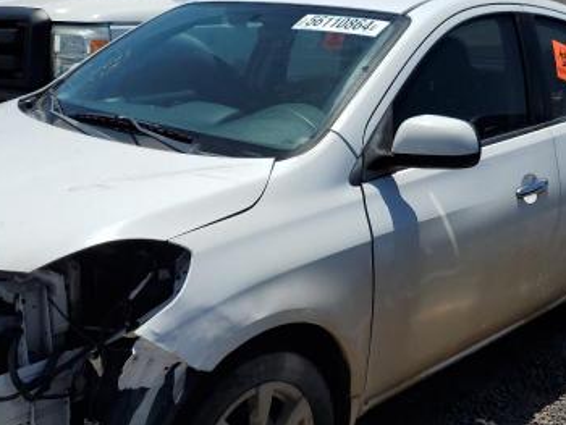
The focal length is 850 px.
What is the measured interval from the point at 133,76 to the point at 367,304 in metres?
1.47

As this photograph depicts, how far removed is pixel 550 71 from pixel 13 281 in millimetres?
2722

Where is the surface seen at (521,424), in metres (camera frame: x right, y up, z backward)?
(1.04, -0.93, -3.78)

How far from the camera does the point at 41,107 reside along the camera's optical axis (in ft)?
11.7

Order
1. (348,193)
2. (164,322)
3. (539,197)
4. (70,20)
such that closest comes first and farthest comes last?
1. (164,322)
2. (348,193)
3. (539,197)
4. (70,20)

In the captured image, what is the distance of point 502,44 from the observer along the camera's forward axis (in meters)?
3.76

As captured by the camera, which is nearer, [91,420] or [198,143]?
[91,420]

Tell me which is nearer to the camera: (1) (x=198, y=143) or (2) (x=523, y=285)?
(1) (x=198, y=143)

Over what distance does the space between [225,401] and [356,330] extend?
570 mm

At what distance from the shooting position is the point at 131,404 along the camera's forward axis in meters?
2.24

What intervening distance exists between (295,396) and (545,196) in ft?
5.21

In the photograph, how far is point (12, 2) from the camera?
7992 mm

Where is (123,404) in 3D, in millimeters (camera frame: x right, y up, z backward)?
(-425, -514, -2243)

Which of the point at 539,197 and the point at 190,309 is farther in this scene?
the point at 539,197

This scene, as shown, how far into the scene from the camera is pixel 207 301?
91.3 inches

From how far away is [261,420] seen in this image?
8.44 ft

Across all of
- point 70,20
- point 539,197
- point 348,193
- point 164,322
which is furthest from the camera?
point 70,20

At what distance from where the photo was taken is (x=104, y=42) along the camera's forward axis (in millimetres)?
7173

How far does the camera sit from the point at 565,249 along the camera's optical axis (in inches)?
153

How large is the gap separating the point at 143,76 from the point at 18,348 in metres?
1.58

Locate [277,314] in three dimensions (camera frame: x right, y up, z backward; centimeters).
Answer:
(-2, -30, -248)

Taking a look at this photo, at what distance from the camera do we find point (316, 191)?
2.73 m

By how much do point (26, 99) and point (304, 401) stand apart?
6.49ft
